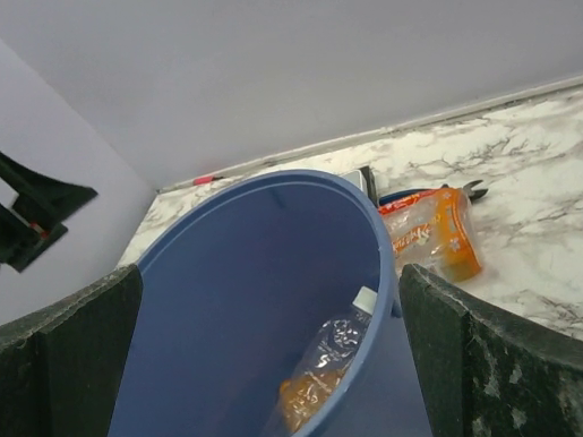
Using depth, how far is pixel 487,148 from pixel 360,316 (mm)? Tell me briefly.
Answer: Looks like 387 mm.
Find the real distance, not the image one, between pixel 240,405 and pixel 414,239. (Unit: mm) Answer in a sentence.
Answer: I get 277 mm.
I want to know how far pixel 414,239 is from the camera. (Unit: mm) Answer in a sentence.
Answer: It's 541 mm away.
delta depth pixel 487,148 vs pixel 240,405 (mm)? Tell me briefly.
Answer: By about 211 mm.
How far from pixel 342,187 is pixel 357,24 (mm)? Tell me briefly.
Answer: Looks like 482 mm.
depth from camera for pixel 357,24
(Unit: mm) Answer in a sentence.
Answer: I'd estimate 697 mm.
